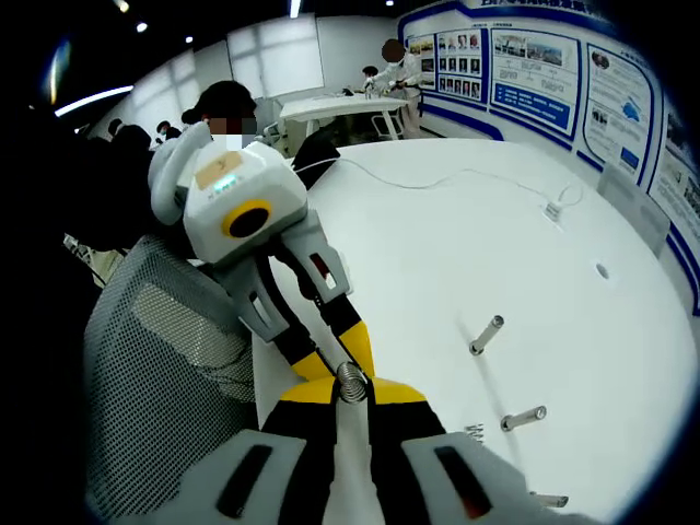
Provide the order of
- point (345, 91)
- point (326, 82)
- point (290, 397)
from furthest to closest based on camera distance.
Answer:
1. point (326, 82)
2. point (345, 91)
3. point (290, 397)

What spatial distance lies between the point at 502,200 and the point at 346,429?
488mm

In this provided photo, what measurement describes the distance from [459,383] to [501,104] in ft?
9.590

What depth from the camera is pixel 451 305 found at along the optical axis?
9.85 inches

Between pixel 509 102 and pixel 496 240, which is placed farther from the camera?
pixel 509 102

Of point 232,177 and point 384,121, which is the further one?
point 384,121

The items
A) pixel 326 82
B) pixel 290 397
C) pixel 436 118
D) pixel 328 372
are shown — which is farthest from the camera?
pixel 326 82

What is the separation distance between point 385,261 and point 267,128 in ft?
7.955

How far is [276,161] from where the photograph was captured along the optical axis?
99 mm

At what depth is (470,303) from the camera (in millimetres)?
248

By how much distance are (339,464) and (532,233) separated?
44.7cm

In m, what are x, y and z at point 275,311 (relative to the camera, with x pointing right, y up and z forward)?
(-0.052, -0.027, 0.144)

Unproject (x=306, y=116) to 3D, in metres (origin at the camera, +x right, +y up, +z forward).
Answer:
(-0.406, 1.326, 1.642)

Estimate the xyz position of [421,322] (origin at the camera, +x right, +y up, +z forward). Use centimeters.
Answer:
(7.4, -5.6, 24.1)

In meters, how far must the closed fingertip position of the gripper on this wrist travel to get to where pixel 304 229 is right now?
0.102

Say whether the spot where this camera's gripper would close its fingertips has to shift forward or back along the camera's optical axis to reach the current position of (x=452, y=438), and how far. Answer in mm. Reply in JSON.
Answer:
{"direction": "back", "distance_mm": 76}

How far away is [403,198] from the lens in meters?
0.413

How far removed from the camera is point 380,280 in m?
0.285

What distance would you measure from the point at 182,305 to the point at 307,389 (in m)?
0.204

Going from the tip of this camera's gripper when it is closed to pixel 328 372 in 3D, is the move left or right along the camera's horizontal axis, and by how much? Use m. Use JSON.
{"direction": "left", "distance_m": 0.021}

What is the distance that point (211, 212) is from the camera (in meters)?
0.087

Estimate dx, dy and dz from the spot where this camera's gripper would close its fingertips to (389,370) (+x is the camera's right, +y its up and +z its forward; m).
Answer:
(0.031, -0.034, 0.081)

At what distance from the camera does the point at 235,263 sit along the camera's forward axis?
141 mm

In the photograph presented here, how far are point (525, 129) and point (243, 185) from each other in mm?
2734

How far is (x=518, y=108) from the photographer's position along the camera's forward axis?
4.860 feet

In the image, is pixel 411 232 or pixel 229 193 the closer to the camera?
pixel 229 193

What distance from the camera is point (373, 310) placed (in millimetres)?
257
